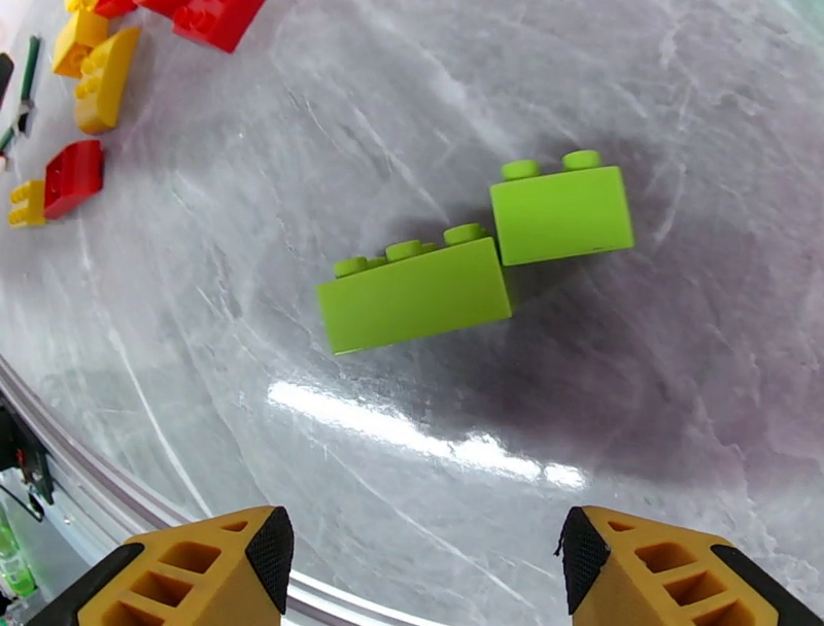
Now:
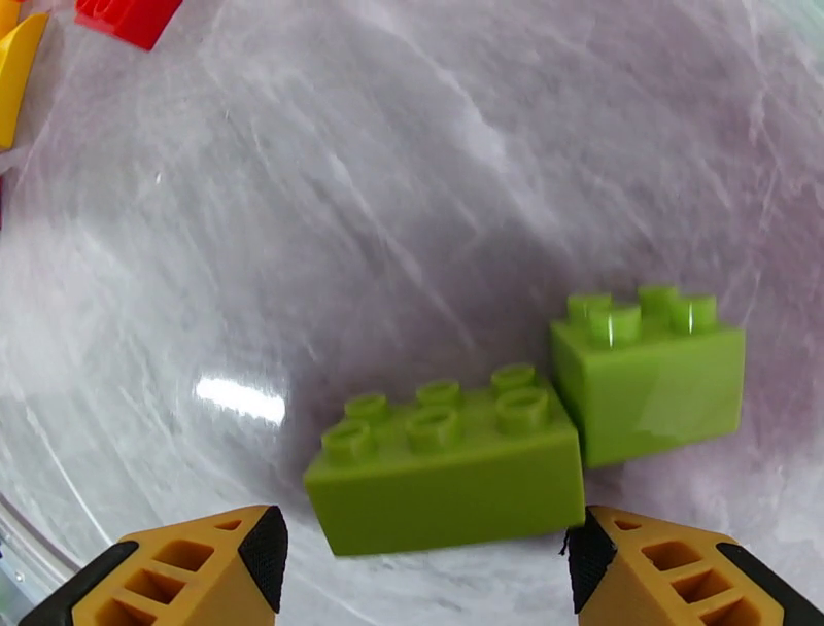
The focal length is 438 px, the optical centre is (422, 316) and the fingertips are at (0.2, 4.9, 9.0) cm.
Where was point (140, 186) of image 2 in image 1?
[227, 142]
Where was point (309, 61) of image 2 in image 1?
[340, 53]
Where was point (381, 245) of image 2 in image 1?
[387, 161]
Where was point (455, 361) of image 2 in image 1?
[436, 234]
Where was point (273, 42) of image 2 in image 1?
[317, 43]
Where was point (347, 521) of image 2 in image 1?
[342, 318]
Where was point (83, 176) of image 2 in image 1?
[182, 140]
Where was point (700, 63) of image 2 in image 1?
[613, 19]
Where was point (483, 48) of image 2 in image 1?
[450, 34]
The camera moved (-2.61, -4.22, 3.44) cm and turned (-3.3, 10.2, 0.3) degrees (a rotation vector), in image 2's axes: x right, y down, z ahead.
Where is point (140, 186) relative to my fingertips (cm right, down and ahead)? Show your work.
Match in image 1: (227, 142)
Lens distortion: too large to triangulate
Depth by eye ≈ 9.7 cm
Right of the camera ≈ -7.8 cm
Down from the camera ≈ -3.6 cm
Offset = (right, down, depth) - fingertips = (-7.8, -3.6, 9.7) - (0.2, 4.9, 9.0) = (-8.0, -8.5, 0.7) cm
Between the fingers? no
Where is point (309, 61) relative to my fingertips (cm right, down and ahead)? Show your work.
Match in image 1: (340, 53)
Lens distortion: small
Without the rotation = (340, 53) rotated by (3.3, -10.2, -0.3) degrees = (249, 3)
Shift in x = 249 - 309 = -60 px
Pixels from centre = 249 - 422 = -173 px
Depth = (focal length × move right - pixels from centre × move ahead) / shift = (438 × (-2.61) - (-173) × 3.44) / (-60) = (-1143.18 - (-595.12)) / (-60) = -548.06 / (-60) = 9.1 cm
Right of the camera ≈ -2.8 cm
Down from the camera ≈ -6.3 cm
Offset = (right, down, depth) - fingertips = (-2.8, -6.3, 9.1) - (0.2, 4.9, 9.0) = (-3.0, -11.2, 0.1) cm
Between the fingers? no
